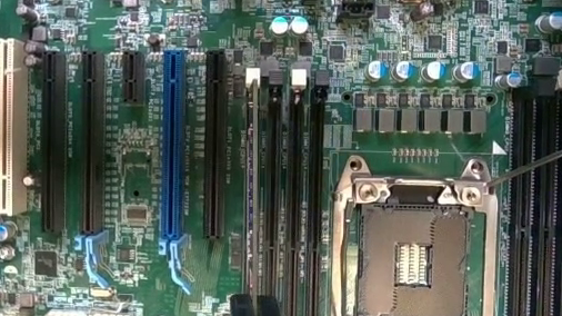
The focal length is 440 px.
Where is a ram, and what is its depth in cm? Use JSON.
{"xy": [250, 183], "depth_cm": 21.1}
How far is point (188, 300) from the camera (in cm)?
22.0
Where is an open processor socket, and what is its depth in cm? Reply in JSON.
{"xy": [414, 259], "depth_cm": 20.9}
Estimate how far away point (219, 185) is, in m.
0.212
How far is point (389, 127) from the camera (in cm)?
20.5
